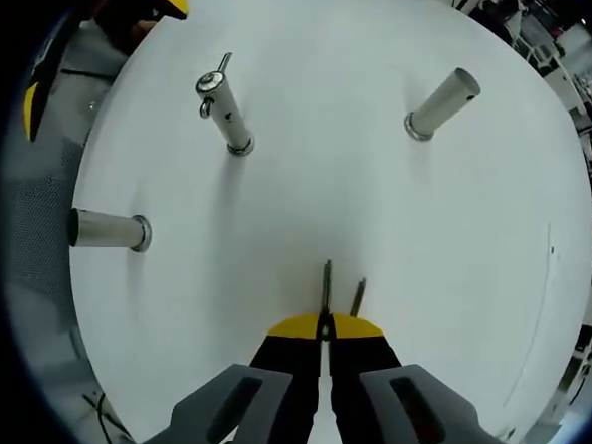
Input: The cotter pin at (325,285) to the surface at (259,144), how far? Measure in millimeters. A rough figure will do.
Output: 98 mm.
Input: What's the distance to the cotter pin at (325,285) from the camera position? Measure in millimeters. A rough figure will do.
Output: 122 mm.
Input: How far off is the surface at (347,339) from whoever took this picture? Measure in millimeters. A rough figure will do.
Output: 78 mm.
